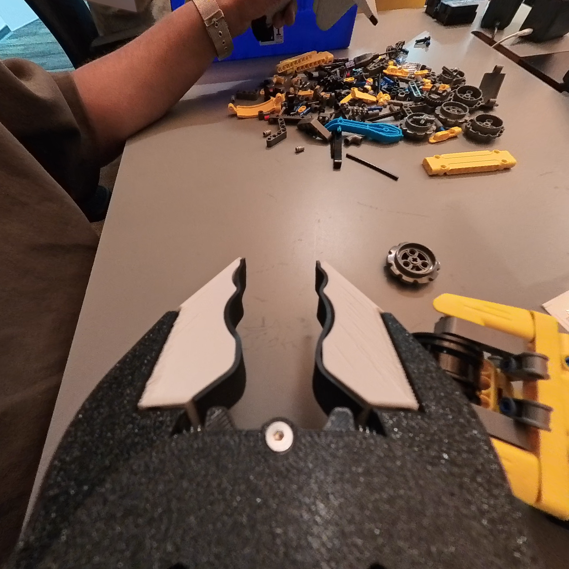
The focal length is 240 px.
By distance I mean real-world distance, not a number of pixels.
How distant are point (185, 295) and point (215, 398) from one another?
145 millimetres

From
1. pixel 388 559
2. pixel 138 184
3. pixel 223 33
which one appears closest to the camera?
pixel 388 559

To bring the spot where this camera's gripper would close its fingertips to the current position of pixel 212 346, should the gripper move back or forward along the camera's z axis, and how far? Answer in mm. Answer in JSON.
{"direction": "back", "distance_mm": 75}

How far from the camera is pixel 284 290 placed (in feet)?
0.637

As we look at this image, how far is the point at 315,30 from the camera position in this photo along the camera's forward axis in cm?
39.0

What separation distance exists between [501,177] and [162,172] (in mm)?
365

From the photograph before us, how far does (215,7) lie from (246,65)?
13.9 cm

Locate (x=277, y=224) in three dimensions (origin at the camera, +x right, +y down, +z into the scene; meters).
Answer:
(-0.006, -0.058, 0.229)

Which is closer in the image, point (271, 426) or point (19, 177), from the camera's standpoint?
point (271, 426)

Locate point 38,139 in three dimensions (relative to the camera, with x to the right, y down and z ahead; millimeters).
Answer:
(-256, -151, 248)

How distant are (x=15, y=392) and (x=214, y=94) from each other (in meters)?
0.412

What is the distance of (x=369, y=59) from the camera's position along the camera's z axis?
0.355 m

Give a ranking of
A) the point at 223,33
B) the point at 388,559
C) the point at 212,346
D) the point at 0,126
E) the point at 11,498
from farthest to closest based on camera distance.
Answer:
the point at 223,33
the point at 0,126
the point at 11,498
the point at 212,346
the point at 388,559

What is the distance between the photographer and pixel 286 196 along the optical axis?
0.808 feet

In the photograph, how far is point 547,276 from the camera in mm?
191

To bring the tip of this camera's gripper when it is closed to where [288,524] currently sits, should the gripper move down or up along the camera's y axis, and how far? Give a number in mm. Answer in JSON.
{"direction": "down", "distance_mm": 55}

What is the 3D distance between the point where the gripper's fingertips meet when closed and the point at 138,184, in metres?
0.217

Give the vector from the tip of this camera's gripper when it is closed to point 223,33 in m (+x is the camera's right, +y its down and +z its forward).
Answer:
(-0.074, -0.287, 0.134)

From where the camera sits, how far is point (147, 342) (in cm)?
8.0

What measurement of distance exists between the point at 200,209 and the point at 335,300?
0.194m

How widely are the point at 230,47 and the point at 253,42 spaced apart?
0.134 meters

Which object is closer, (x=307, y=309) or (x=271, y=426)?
(x=271, y=426)

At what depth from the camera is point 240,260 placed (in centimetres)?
13.0

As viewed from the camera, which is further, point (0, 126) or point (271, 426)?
point (0, 126)

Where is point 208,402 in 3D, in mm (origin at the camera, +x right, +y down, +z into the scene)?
(-21, 32, 64)

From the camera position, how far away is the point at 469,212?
0.228 metres

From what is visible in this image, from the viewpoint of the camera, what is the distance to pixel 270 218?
0.233 m
